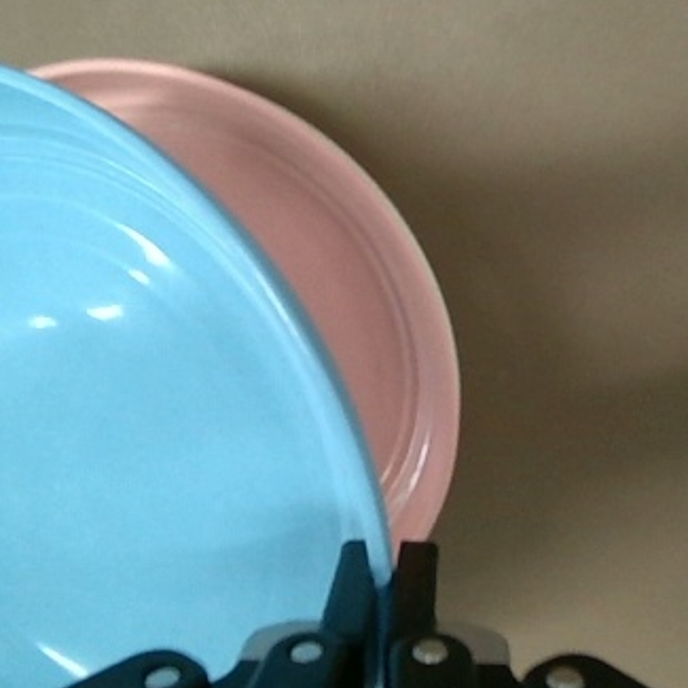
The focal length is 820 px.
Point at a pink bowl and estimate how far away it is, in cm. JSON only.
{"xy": [346, 250], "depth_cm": 24.9}
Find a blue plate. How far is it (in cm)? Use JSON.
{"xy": [64, 445], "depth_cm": 16.6}
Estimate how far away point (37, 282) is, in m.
0.158
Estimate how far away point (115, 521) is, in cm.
16.8
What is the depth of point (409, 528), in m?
0.256
